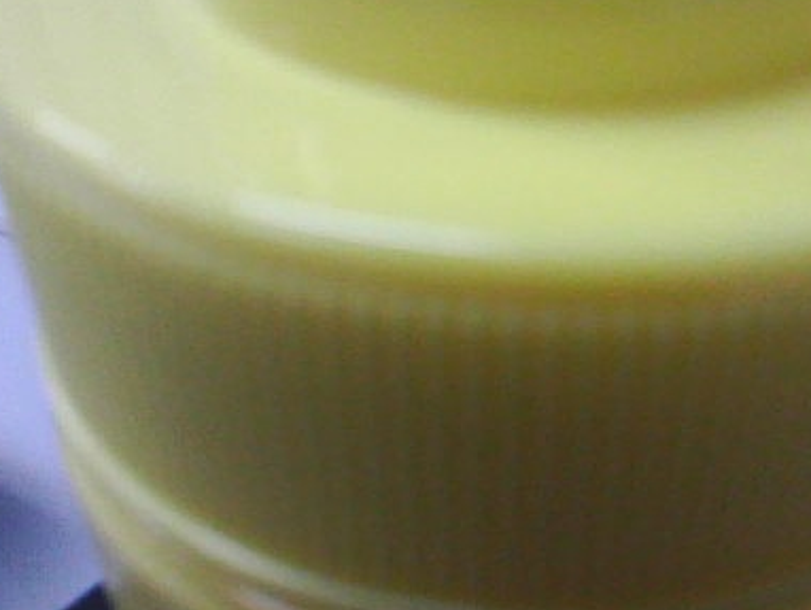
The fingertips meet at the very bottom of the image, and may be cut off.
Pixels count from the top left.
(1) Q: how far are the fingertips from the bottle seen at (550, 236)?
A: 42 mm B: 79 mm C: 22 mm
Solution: B
